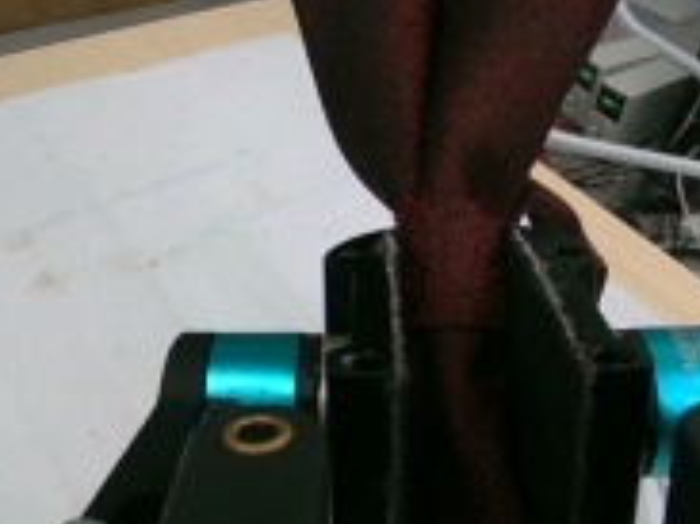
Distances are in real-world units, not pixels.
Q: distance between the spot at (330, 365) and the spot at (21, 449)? ~319 mm
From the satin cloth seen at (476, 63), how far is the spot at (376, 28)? ~15 mm
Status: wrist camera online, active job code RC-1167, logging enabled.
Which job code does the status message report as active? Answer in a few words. RC-1167
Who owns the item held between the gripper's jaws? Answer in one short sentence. The photo can't show who owns it.
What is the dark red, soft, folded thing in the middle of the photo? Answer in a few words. A piece of fabric
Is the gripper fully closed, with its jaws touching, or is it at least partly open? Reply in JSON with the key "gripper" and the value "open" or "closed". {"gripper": "open"}
